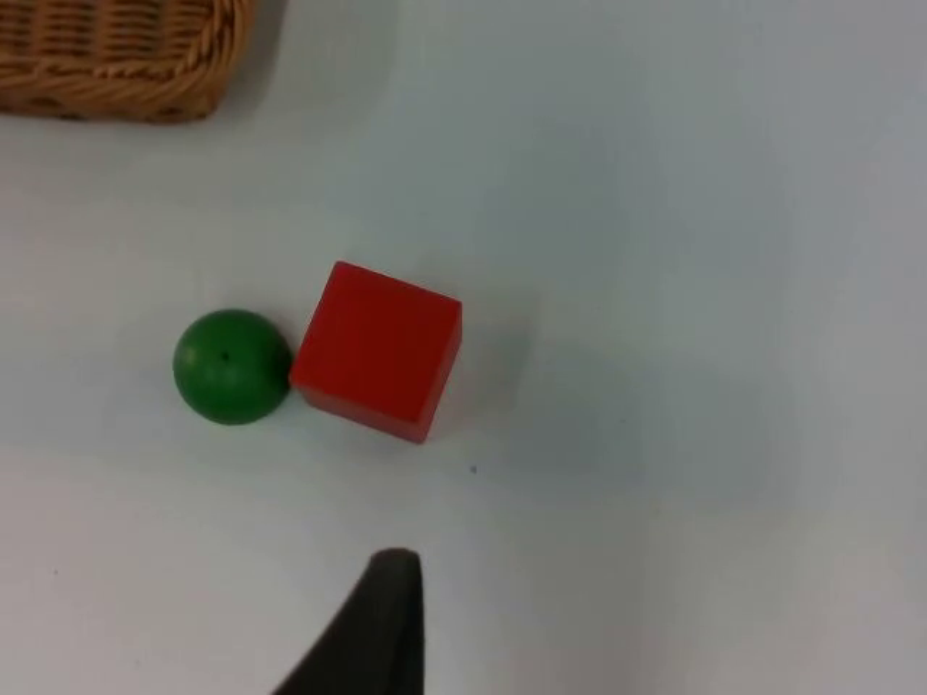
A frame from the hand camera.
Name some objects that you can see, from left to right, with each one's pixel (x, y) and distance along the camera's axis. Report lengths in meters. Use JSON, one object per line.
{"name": "brown wicker basket", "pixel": [131, 60], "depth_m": 0.385}
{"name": "green ball", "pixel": [231, 367], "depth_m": 0.323}
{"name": "red cube", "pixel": [378, 351], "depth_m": 0.317}

